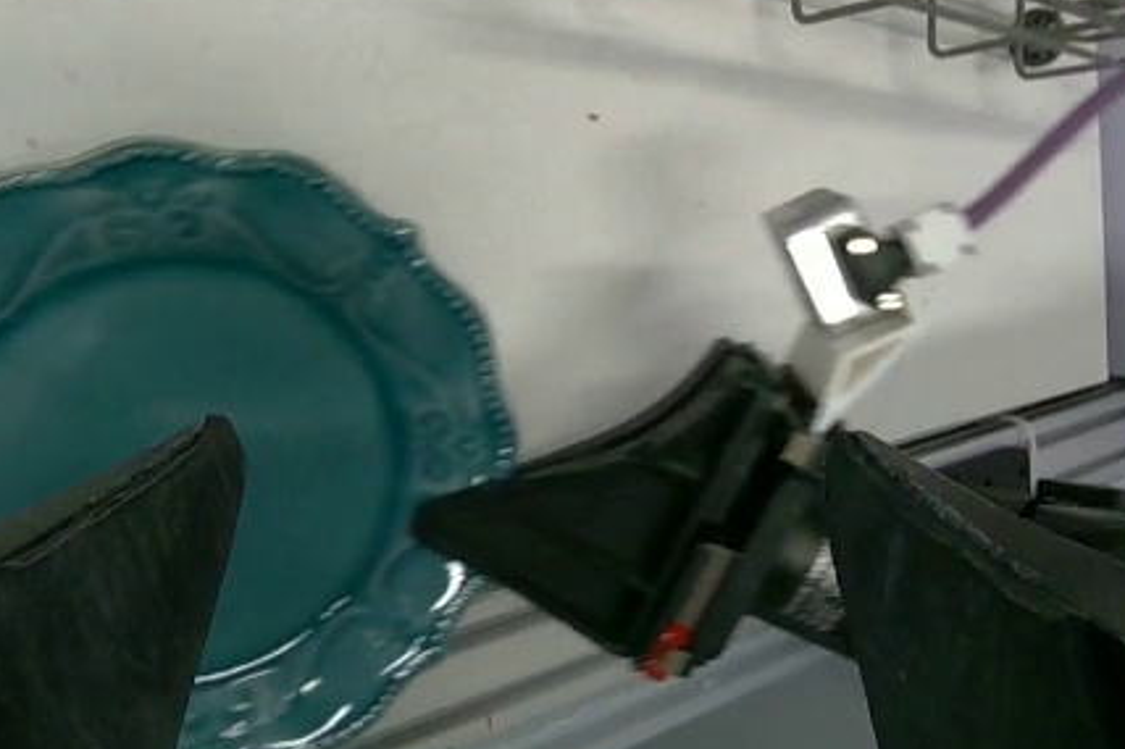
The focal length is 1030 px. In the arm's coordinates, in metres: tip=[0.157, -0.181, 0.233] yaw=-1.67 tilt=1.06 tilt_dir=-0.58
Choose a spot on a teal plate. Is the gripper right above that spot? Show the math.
Teal plate: pixel (67, 316)
Where the gripper would land: (126, 380)
Error right in the image: about -0.016 m
Error up in the image: about 0.019 m
Image right, in the arm's axes = (cos(yaw), sin(yaw)) = (cos(-1.67), sin(-1.67)) = (-0.099, -0.995)
Image up, in the arm's axes = (-sin(yaw), cos(yaw)) = (0.995, -0.099)
Move = error right * image right + error up * image up = -0.016 * (-0.099, -0.995) + 0.019 * (0.995, -0.099) = (0.020, 0.014) m
Target = tip + move = (0.157, -0.181) + (0.020, 0.014) = (0.177, -0.167) m
Distance to move = sqrt(0.020^2 + 0.014^2) = 0.024 m
Lined up (within 0.02 m)? 0.024 >= 0.02, so no
